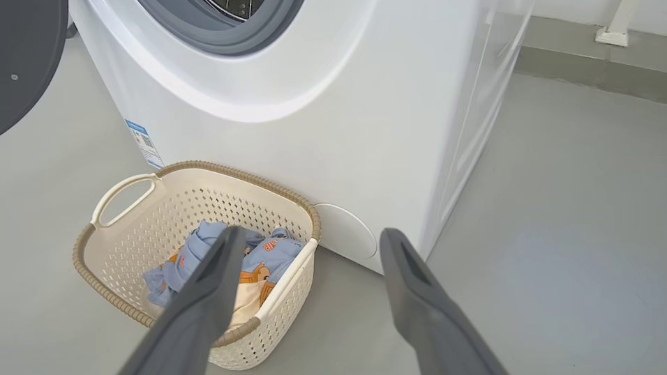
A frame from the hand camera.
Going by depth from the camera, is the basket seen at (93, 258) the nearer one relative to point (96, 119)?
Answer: yes
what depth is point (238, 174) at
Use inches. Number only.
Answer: 18.8
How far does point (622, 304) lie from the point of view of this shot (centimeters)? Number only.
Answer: 46.6
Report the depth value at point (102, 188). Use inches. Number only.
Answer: 25.7
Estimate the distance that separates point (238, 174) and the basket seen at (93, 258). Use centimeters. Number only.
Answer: 20.9
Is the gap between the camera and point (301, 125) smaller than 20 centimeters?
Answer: no
